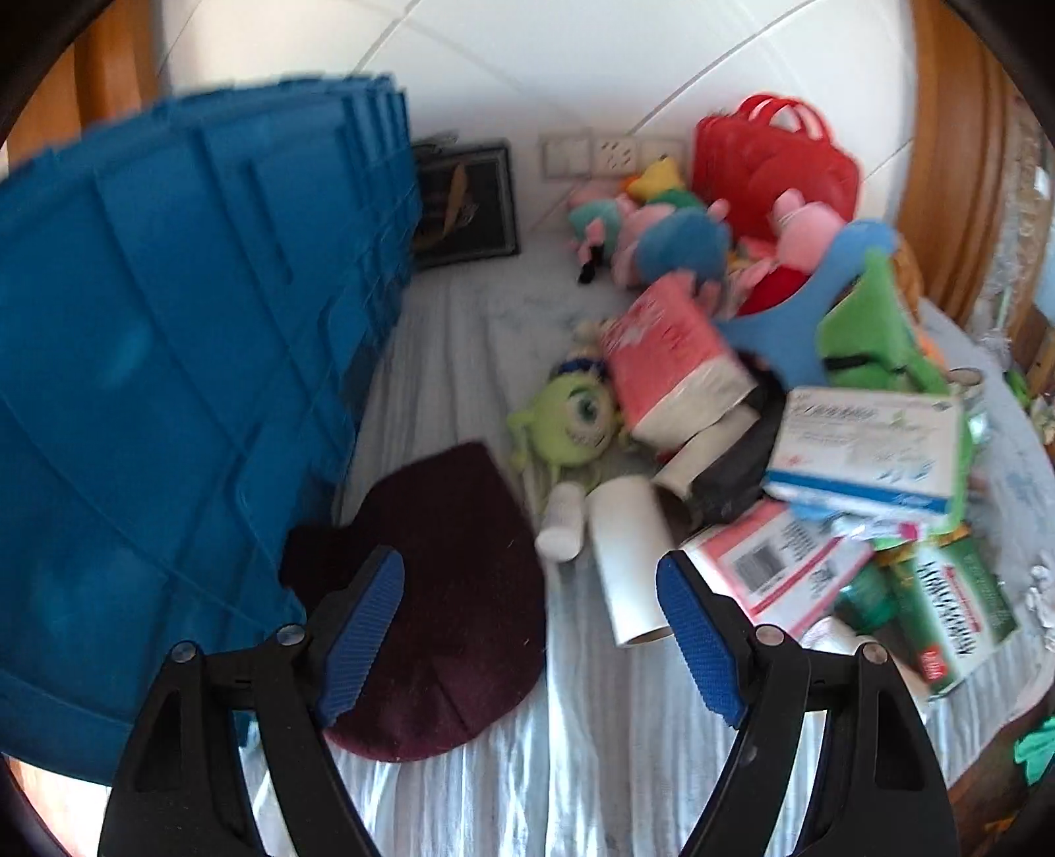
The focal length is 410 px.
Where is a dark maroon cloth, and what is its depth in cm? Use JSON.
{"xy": [463, 650], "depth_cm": 20.2}
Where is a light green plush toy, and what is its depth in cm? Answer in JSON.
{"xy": [569, 424], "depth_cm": 27.7}
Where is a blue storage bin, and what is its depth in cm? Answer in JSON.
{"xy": [206, 265], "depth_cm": 10.5}
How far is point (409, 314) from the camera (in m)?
0.468
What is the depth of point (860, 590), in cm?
18.0
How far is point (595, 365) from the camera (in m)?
0.312
